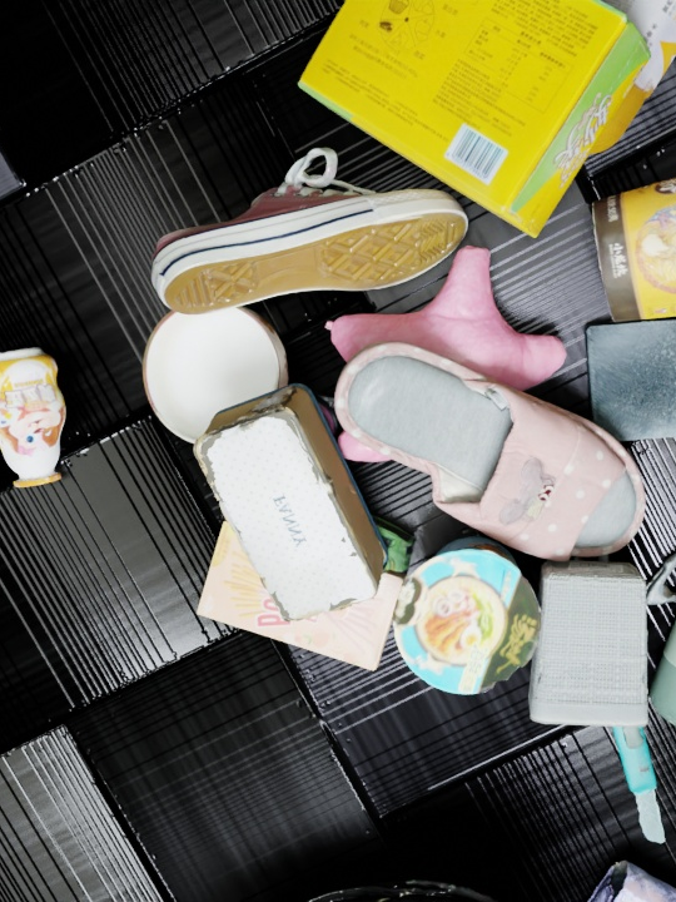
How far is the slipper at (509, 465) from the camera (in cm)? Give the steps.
Opposite edges: (335, 389), (642, 524)
Physical size across the line of sight ≈ 25.2 cm
Size in pixels = √((642 − 335)² + (524 − 389)²) = 335 px
Focal length ≈ 1150 px
Depth = focal length × physical size / size in pixels = 1150 × 25.2 / 335 = 86.5 cm
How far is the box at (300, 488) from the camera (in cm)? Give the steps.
Opposite edges: (246, 402), (340, 609)
Physical size across the line of sight ≈ 17.0 cm
Size in pixels = √((340 − 246)² + (609 − 402)²) = 227 px
Depth = focal length × physical size / size in pixels = 1150 × 17.0 / 227 = 86.1 cm
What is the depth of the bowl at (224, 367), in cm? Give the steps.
Opposite edges: (142, 375), (288, 376)
Physical size across the line of sight ≈ 11.5 cm
Size in pixels = √((288 − 142)² + (376 − 375)²) = 146 px
Depth = focal length × physical size / size in pixels = 1150 × 11.5 / 146 = 90.6 cm
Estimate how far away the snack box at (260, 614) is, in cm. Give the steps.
Opposite edges: (208, 570), (390, 624)
Physical size across the line of sight ≈ 15.8 cm
Size in pixels = √((390 − 208)² + (624 − 570)²) = 190 px
Depth = focal length × physical size / size in pixels = 1150 × 15.8 / 190 = 95.6 cm
